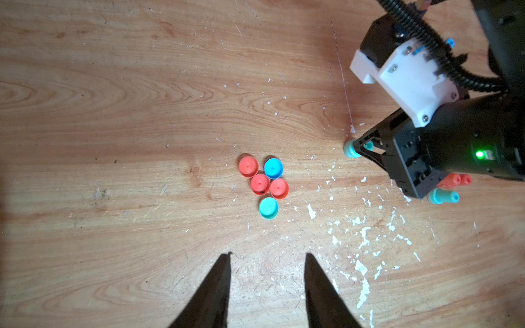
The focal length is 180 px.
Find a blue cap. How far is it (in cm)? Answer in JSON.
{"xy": [274, 165], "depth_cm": 25.3}
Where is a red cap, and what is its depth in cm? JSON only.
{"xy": [279, 188], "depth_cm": 25.2}
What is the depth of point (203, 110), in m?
0.24
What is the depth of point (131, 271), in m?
0.21
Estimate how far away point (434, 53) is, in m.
0.14
